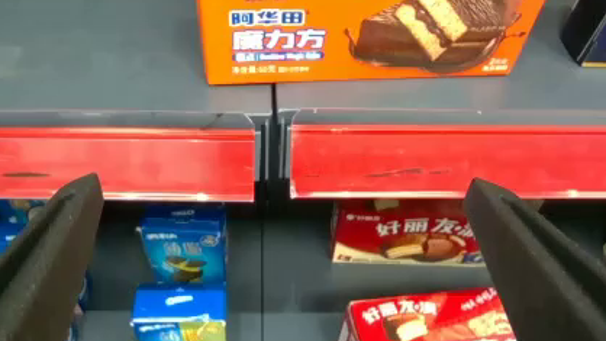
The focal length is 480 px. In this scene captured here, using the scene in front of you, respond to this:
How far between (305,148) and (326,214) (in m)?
0.47

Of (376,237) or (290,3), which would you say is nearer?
(290,3)

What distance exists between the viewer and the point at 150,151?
0.819 ft

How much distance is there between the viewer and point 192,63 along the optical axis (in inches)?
11.21

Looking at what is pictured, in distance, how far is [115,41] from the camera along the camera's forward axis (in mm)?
295

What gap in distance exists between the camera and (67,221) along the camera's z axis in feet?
0.32

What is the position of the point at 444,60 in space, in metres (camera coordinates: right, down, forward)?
(0.077, -0.060, 0.280)

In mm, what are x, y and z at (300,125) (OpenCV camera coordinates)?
(-2, -23, 254)

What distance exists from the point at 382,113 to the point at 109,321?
47.3 cm

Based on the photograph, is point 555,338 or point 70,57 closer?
point 555,338

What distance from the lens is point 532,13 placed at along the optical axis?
0.27 meters

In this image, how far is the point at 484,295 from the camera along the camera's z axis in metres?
0.53

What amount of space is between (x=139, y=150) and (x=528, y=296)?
7.97 inches

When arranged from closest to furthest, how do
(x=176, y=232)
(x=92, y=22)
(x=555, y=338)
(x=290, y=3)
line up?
(x=555, y=338) < (x=290, y=3) < (x=92, y=22) < (x=176, y=232)

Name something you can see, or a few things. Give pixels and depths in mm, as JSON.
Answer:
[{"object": "orange cake box", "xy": [371, 10], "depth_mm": 252}, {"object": "red strip", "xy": [23, 163], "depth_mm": 245}]

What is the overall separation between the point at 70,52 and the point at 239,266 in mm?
420

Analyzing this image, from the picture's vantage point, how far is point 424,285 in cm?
65.2

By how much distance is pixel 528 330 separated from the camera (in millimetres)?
100
